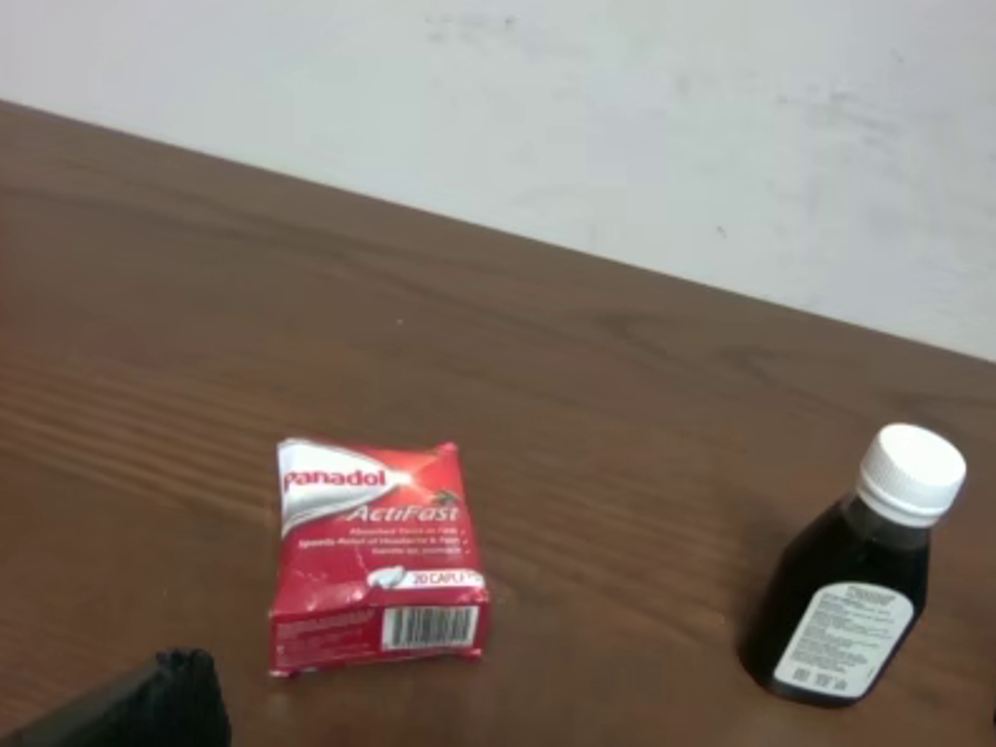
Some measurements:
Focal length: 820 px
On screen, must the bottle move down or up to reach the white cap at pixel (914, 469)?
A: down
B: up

B

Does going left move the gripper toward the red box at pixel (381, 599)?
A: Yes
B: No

A

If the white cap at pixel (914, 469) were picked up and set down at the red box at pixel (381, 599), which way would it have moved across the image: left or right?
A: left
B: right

A

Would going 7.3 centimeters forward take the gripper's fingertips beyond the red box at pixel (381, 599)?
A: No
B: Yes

A

